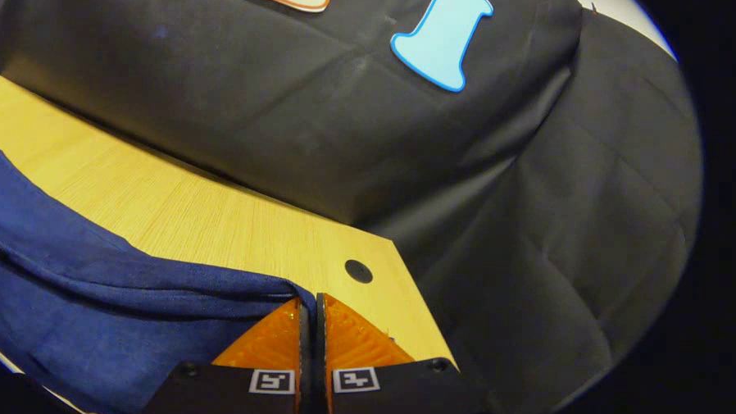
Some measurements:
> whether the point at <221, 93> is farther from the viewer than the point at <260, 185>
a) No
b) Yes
a
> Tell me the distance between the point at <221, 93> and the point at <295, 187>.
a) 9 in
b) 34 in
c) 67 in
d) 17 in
a
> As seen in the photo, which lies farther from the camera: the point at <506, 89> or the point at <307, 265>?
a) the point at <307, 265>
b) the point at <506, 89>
b
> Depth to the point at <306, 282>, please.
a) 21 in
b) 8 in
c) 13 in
c
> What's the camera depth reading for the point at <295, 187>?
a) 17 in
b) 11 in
a
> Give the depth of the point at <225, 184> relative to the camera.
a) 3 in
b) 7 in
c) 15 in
c
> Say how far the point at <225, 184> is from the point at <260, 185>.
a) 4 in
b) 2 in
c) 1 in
b
